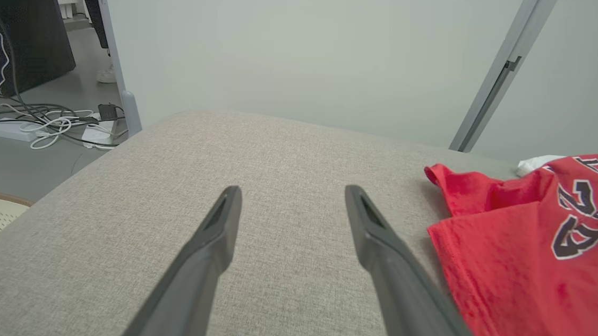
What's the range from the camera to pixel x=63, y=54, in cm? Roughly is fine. Around 158 centimetres.
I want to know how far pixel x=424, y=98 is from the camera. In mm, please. Around 673 millimetres.
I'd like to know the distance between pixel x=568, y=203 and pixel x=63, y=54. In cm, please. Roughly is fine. Around 231 centimetres.
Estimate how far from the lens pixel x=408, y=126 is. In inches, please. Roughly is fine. Around 28 inches.
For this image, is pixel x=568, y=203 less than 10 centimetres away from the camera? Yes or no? No.
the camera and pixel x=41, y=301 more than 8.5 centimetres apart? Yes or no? Yes.
